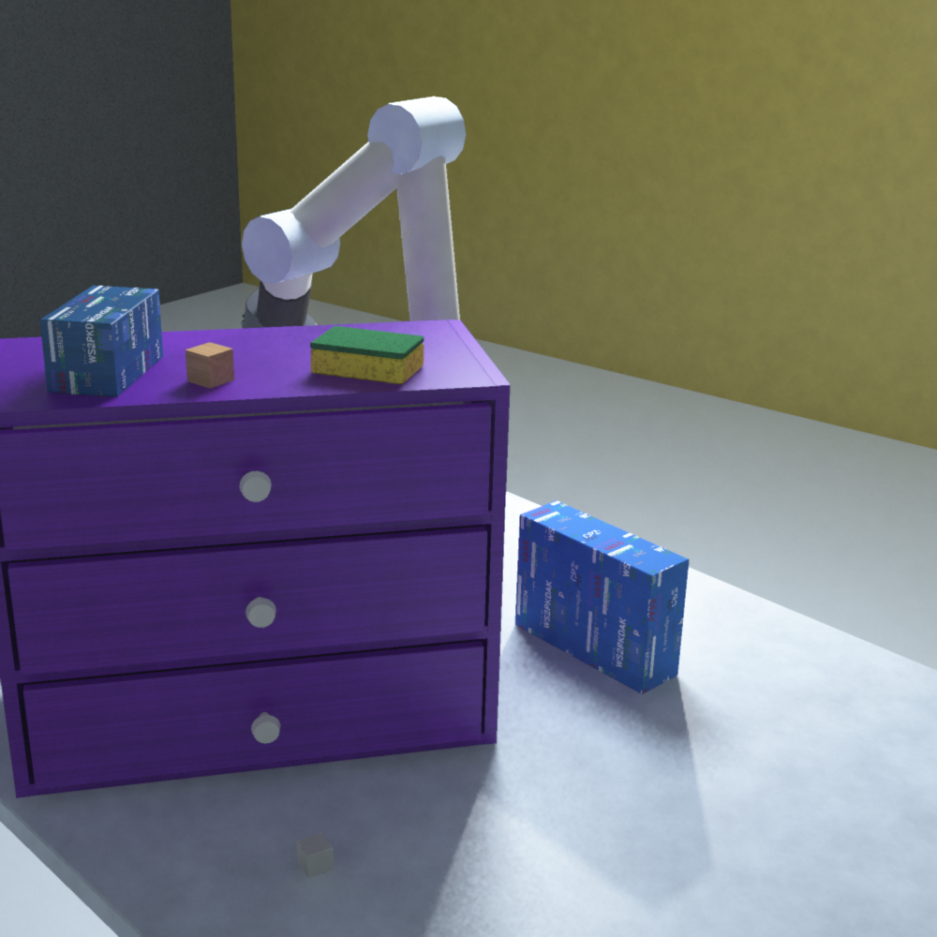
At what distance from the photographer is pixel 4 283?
17.002 ft

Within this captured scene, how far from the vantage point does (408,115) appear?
58.74 inches

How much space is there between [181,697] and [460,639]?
0.277 meters

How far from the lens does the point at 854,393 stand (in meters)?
4.570

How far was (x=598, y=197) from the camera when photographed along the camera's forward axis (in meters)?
4.945

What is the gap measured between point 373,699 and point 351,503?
8.48 inches

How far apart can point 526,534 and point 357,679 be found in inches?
13.19

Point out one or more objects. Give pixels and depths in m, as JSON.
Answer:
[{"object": "sponge", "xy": [366, 354], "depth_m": 1.209}, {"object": "cube", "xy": [210, 364], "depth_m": 1.183}]

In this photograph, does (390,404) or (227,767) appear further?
(227,767)

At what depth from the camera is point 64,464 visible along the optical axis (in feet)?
3.736

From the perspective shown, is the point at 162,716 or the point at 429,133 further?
the point at 429,133

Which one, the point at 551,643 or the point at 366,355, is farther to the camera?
the point at 551,643

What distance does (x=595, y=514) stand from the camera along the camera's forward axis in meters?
3.901

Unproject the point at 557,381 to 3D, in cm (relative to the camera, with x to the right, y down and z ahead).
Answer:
(33.8, -33.1, 501.5)

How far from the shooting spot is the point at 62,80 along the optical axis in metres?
5.166

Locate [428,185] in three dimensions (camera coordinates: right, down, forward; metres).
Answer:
(-0.047, -0.330, 1.536)

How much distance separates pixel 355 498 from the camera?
3.981ft

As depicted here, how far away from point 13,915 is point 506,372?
10.429 ft
